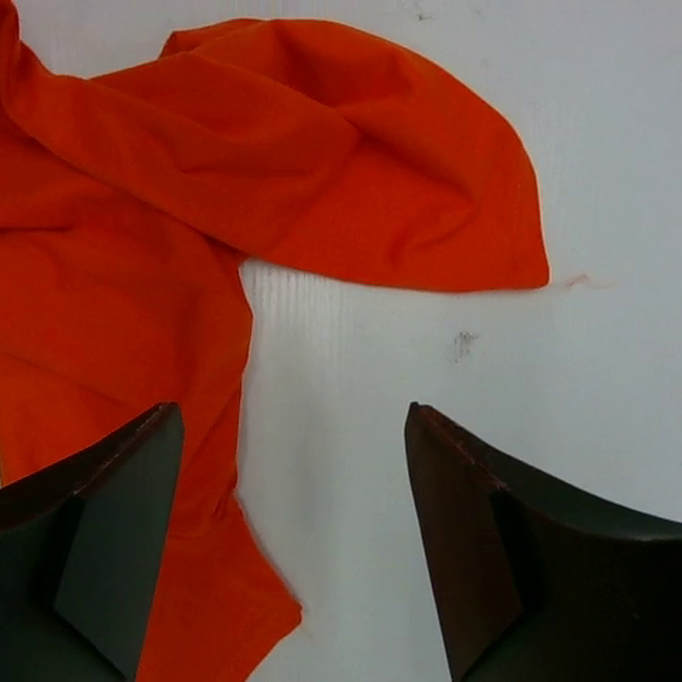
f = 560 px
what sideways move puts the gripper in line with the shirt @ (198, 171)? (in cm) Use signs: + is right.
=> -4.8
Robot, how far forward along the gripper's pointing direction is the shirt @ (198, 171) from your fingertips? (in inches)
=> 6.5
